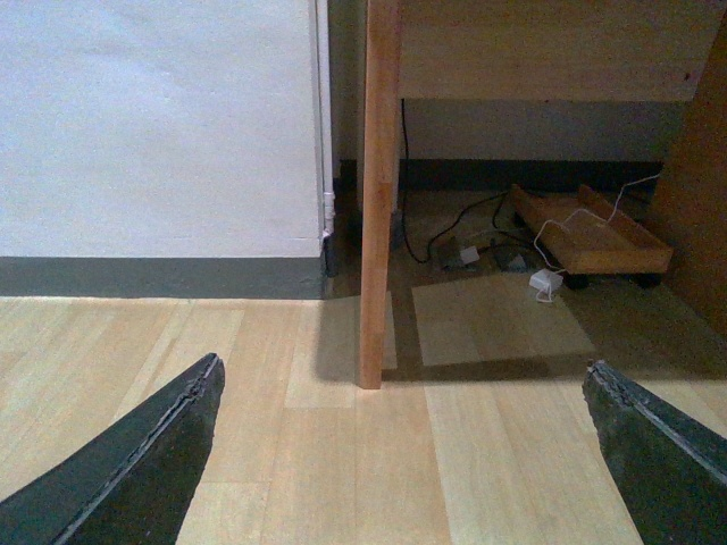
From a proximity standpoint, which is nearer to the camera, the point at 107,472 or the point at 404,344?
the point at 107,472

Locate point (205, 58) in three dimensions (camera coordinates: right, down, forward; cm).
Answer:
(-26.8, -37.5, 76.4)

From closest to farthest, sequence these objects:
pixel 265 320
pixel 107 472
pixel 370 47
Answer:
pixel 107 472, pixel 370 47, pixel 265 320

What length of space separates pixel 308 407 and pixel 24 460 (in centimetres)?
43.2

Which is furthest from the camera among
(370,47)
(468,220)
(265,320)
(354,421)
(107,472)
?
(468,220)

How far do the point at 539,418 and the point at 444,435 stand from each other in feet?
0.552

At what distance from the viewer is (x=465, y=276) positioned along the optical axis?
1139 mm

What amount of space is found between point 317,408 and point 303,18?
25.77 inches

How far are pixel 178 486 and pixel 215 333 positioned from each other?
89.4 centimetres

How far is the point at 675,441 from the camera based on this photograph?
0.075m

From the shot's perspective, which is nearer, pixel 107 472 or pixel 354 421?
pixel 107 472

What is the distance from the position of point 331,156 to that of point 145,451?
0.857m

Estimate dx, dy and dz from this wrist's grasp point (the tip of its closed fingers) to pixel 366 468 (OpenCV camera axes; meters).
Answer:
(-0.004, 0.259, 0.568)

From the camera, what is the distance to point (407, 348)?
0.906 m

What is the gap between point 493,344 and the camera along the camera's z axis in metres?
0.919

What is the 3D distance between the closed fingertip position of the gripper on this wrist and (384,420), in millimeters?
681

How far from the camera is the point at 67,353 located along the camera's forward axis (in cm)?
87.5

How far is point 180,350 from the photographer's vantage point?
2.914 ft

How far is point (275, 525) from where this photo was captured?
0.594 meters

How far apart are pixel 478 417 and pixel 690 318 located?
0.621m

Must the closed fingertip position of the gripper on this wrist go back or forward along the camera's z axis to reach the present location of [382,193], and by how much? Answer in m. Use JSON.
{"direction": "forward", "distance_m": 0.551}

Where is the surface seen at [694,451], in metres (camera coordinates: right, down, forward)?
(0.053, 0.028, 0.072)

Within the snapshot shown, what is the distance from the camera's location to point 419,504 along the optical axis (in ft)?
2.033

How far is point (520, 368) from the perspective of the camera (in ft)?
2.829

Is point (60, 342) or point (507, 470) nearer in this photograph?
point (507, 470)

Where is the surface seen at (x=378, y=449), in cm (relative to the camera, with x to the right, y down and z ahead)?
(2.4, 26.3, 69.9)

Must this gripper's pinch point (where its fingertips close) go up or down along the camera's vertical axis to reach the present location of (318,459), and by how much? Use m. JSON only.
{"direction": "down", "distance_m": 0.251}
